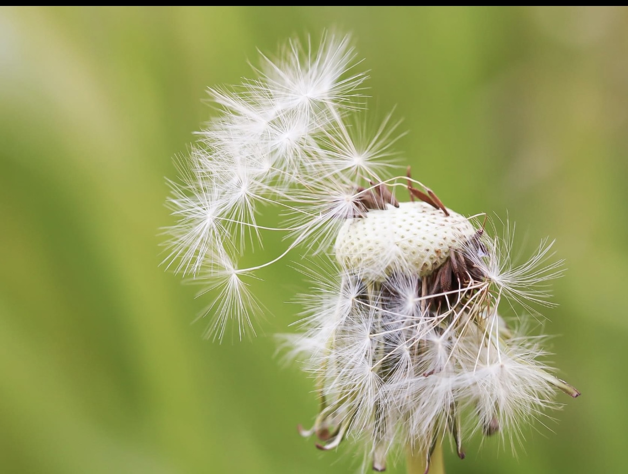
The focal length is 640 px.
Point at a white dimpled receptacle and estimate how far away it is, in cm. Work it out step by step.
Position in the image: (400, 239)
Opposite edges: (335, 251), (474, 228)
Size in the image = sqrt((474 - 335)^2 + (251 - 228)^2) = 141 px
Actual size ≈ 1.2 cm
Distance = focal length * actual size / size in the image = 640 * 1.2 / 141 = 5.4 cm
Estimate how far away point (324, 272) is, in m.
0.060
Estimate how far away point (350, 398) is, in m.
0.059
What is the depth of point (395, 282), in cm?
5.4
